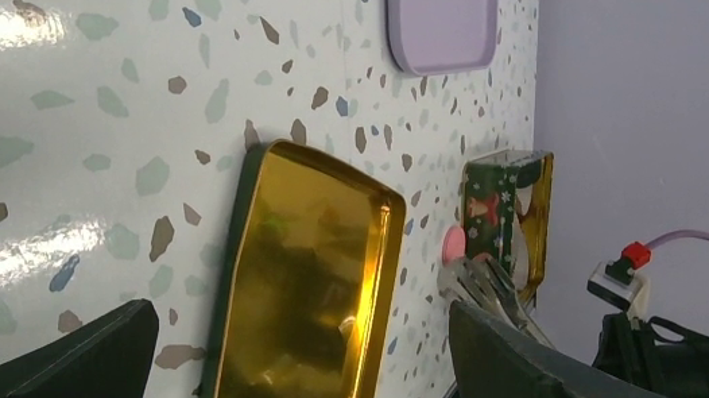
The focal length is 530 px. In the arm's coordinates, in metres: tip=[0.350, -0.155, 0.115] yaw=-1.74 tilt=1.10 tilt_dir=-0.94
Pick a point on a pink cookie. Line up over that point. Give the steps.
Pink cookie: pixel (454, 244)
Where the gripper would land: (91, 260)
Error right in the picture ≈ 0.398 m
Error up in the picture ≈ -0.054 m (measured parallel to the ground, though from here the point appears above the landing spot)
Picture right, in the arm's axes = (cos(yaw), sin(yaw)) = (cos(-1.74), sin(-1.74)) = (-0.168, -0.986)
Picture up, in the arm's axes = (-sin(yaw), cos(yaw)) = (0.986, -0.168)
Move = error right × picture right + error up × picture up = 0.398 × (-0.168, -0.986) + (-0.054) × (0.986, -0.168) = (-0.120, -0.383) m
New position = tip + move = (0.350, -0.155) + (-0.120, -0.383) = (0.230, -0.538) m
Distance to move = √((-0.120)² + (-0.383)²) = 0.401 m
Lined up already (within 0.02 m)? 0.401 ≥ 0.02, so no
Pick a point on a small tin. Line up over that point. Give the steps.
Small tin: pixel (512, 216)
Where the gripper would land: (91, 260)
Error right in the picture ≈ 0.415 m
Error up in the picture ≈ -0.021 m (measured parallel to the ground, though from here the point appears above the landing spot)
Picture right, in the arm's axes = (cos(yaw), sin(yaw)) = (cos(-1.74), sin(-1.74)) = (-0.168, -0.986)
Picture up, in the arm's axes = (-sin(yaw), cos(yaw)) = (0.986, -0.168)
Move = error right × picture right + error up × picture up = 0.415 × (-0.168, -0.986) + (-0.021) × (0.986, -0.168) = (-0.090, -0.406) m
New position = tip + move = (0.350, -0.155) + (-0.090, -0.406) = (0.260, -0.561) m
Distance to move = √((-0.090)² + (-0.406)²) = 0.416 m
Lined up already (within 0.02 m)? 0.416 ≥ 0.02, so no
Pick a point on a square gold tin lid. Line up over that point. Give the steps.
Square gold tin lid: pixel (302, 319)
Where the gripper would land: (91, 260)
Error right in the picture ≈ 0.141 m
Error up in the picture ≈ -0.063 m
Picture right, in the arm's axes = (cos(yaw), sin(yaw)) = (cos(-1.74), sin(-1.74)) = (-0.168, -0.986)
Picture up, in the arm's axes = (-sin(yaw), cos(yaw)) = (0.986, -0.168)
Move = error right × picture right + error up × picture up = 0.141 × (-0.168, -0.986) + (-0.063) × (0.986, -0.168) = (-0.086, -0.128) m
New position = tip + move = (0.350, -0.155) + (-0.086, -0.128) = (0.264, -0.283) m
Distance to move = √((-0.086)² + (-0.128)²) = 0.154 m
Lined up already (within 0.02 m)? 0.154 ≥ 0.02, so no
